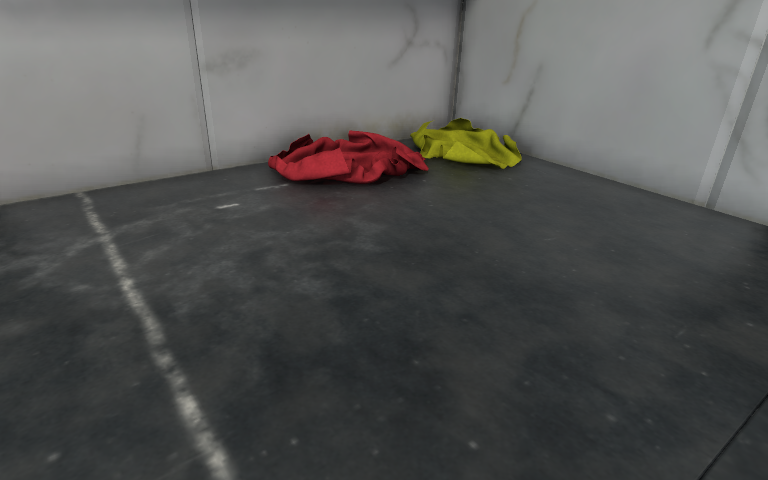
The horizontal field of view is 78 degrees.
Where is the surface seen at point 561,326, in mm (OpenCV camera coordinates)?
(132, 64, 351)

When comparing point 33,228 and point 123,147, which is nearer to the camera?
point 33,228

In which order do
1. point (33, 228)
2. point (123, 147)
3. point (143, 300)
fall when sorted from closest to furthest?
1. point (143, 300)
2. point (33, 228)
3. point (123, 147)

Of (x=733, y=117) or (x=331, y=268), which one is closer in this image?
(x=331, y=268)

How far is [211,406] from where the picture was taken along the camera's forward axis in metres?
0.271

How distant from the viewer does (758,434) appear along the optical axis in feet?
0.870

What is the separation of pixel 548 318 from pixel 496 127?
52.2 cm

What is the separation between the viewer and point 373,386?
0.950ft

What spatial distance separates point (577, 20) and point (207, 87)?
510 mm

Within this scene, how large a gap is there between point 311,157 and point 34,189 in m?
0.315

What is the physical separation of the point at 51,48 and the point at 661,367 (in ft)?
2.086

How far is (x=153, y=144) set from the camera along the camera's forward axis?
0.594m

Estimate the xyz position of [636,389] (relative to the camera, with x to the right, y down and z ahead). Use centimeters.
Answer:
(15.7, 9.3, 29.4)

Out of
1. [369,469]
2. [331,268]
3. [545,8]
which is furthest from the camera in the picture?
[545,8]

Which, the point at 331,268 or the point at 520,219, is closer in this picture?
the point at 331,268

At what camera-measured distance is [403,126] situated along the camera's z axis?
83.0cm

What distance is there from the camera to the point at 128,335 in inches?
12.83

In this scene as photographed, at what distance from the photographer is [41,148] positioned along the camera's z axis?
1.725 feet

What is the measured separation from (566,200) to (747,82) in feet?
0.740

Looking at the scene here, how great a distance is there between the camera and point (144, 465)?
235 mm

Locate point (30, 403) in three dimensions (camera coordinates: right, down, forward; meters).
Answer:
(-0.201, 0.093, 0.269)

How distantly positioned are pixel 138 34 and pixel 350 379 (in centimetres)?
48.3

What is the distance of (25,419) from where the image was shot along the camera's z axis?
0.259 m
